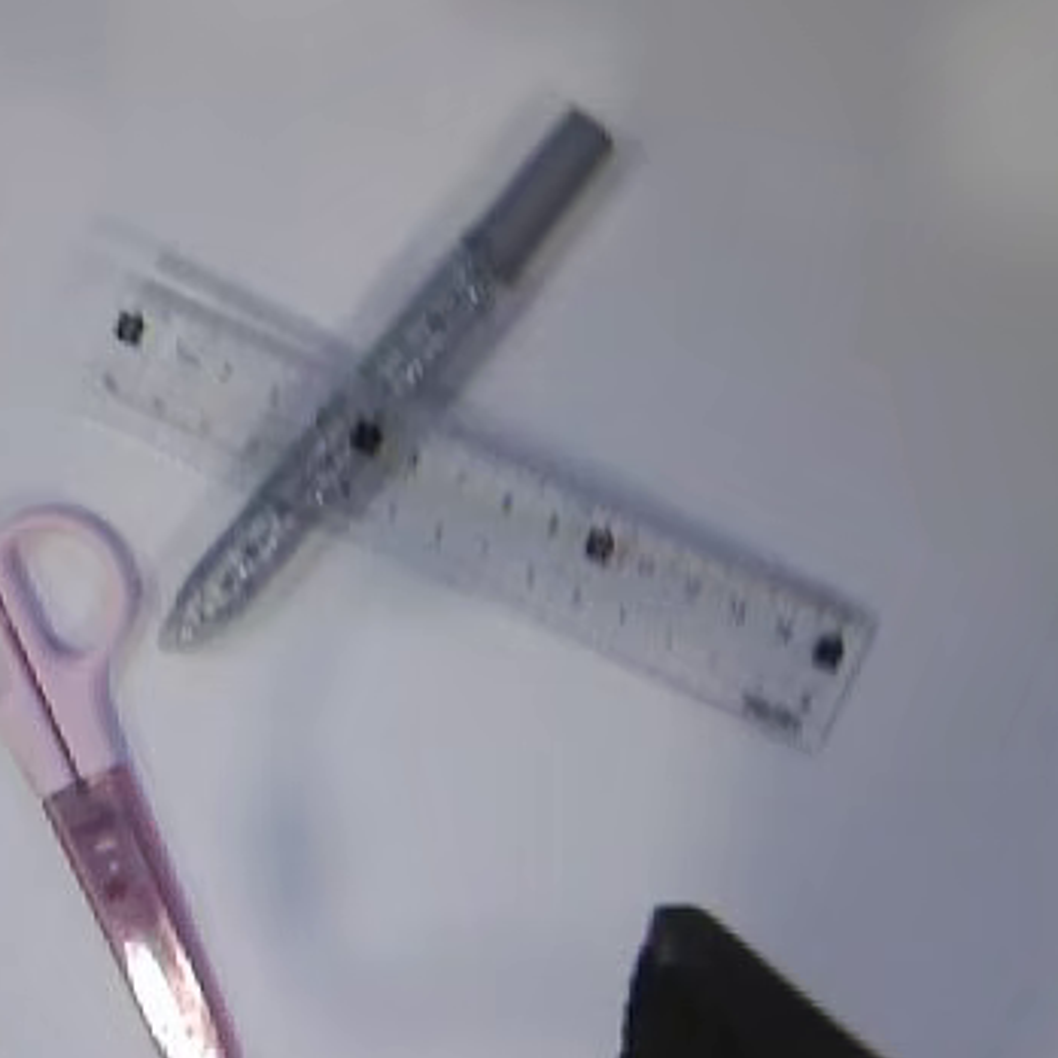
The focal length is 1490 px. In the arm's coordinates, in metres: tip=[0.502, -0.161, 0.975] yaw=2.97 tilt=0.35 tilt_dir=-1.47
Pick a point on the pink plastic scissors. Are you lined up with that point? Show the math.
Pink plastic scissors: pixel (68, 779)
Going straight down, the gripper lands at: (367, 687)
Offset right in the image ≈ -0.063 m
Offset up in the image ≈ -0.020 m
Image right, in the arm's axes = (cos(yaw), sin(yaw)) = (cos(2.97), sin(2.97)) = (-0.985, 0.171)
Image up, in the arm's axes = (-sin(yaw), cos(yaw)) = (-0.171, -0.985)
Move = offset right × image right + offset up × image up = -0.063 × (-0.985, 0.171) + (-0.020) × (-0.171, -0.985) = (0.065, 0.009) m
Goal = tip + move = (0.502, -0.161) + (0.065, 0.009) = (0.567, -0.152) m
Distance to move = √(0.065² + 0.009²) = 0.066 m
Lined up (within 0.02 m)? 0.066 ≥ 0.02, so no
